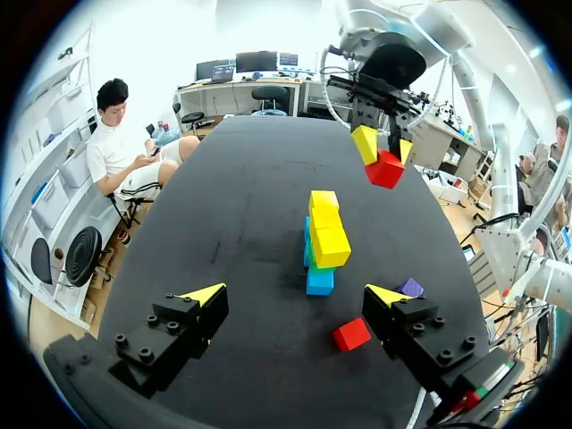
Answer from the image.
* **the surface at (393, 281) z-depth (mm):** 250
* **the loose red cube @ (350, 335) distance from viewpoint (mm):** 172
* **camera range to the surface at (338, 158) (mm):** 476
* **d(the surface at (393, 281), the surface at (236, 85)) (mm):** 2540
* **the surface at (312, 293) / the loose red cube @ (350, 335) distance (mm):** 76
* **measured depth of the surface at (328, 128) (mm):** 632
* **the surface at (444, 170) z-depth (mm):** 1750
